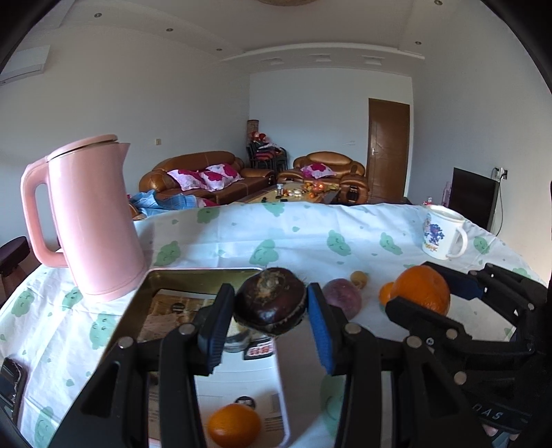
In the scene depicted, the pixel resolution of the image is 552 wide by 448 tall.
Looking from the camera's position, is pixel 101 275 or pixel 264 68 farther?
pixel 264 68

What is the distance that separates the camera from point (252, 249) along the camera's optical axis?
0.371 meters

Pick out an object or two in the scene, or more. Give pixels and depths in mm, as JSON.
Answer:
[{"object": "purple fruit", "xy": [342, 296], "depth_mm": 206}, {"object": "open metal tin", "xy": [207, 272], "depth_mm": 245}, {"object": "pink kettle", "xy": [93, 220], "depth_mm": 205}, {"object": "white mug", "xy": [442, 235], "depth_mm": 318}]

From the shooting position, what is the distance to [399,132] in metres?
3.248

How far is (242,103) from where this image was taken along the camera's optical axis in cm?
387.8

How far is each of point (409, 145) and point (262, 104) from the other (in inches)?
127.71

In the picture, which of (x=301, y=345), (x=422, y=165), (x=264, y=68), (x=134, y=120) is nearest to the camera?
(x=301, y=345)

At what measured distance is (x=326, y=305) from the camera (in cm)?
9.3

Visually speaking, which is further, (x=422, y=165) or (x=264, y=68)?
(x=264, y=68)

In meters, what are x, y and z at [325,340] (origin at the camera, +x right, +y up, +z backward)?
(0.022, -0.042, -0.075)

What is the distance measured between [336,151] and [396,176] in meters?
1.352

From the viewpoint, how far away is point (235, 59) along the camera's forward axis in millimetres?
3000

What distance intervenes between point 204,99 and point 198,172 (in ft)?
5.112

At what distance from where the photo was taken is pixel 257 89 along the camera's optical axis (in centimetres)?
390.1

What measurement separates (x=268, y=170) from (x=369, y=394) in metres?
3.772

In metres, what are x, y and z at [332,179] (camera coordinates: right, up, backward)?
(1.011, 0.922, -3.237)

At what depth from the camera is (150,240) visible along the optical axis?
359mm

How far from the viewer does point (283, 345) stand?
0.196m
